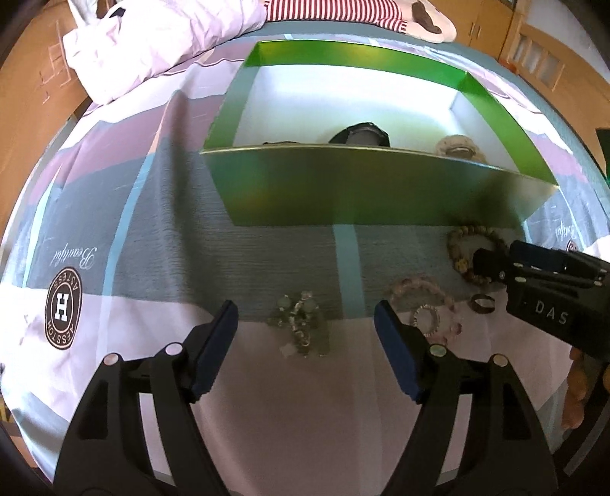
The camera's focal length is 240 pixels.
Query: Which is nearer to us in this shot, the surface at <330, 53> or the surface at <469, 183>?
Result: the surface at <469, 183>
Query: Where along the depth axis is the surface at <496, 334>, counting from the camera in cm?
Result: 12.5 cm
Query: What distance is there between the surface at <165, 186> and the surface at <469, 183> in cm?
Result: 21.9 cm
